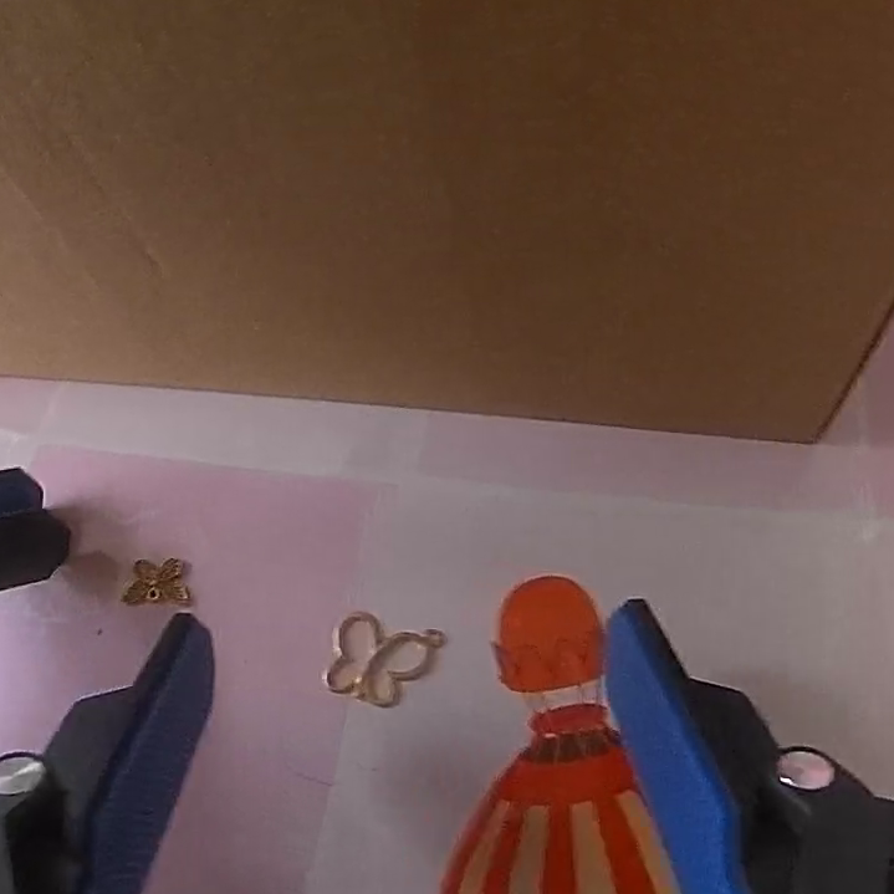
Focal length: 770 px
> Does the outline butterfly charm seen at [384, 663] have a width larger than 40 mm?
No
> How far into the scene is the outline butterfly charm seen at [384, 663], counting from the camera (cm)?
13.6 cm
